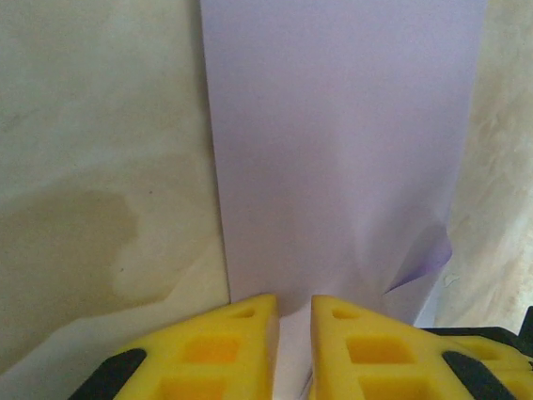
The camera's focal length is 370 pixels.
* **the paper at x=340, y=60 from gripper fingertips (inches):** 2.5
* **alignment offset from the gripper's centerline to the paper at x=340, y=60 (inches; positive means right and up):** [0.4, 2.3]
